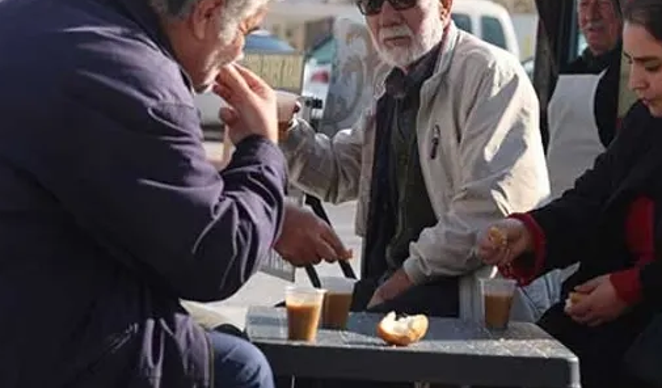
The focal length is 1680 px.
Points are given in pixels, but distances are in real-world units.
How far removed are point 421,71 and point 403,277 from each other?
0.56 m

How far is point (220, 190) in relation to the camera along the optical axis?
2863 millimetres

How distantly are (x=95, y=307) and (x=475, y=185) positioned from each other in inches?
63.6

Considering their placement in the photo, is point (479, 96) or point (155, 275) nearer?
point (155, 275)

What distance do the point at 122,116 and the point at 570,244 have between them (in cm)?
169

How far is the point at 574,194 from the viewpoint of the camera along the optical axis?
4222 millimetres

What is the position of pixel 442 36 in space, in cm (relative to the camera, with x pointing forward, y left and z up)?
(448, -30, 42)

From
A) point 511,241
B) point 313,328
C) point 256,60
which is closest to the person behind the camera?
point 313,328

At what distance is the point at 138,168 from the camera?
8.98 feet

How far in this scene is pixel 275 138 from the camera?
124 inches

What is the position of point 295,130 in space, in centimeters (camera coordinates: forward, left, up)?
(479, 10, 18)

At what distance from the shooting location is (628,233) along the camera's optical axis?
4.10 metres

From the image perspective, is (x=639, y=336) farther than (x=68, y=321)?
Yes

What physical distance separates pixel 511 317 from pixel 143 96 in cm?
156

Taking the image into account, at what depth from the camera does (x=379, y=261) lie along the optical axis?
4.58 meters

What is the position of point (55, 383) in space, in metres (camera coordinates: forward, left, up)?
(2.78, 0.45, -0.31)

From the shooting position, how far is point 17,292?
2760mm

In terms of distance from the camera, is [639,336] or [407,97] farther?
[407,97]

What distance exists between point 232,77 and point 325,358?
56 centimetres

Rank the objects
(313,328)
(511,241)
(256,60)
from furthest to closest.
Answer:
(256,60), (511,241), (313,328)

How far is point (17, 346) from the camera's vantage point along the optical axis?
2753 mm

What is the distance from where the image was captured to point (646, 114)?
4.15 metres

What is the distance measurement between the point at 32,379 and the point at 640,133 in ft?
6.28
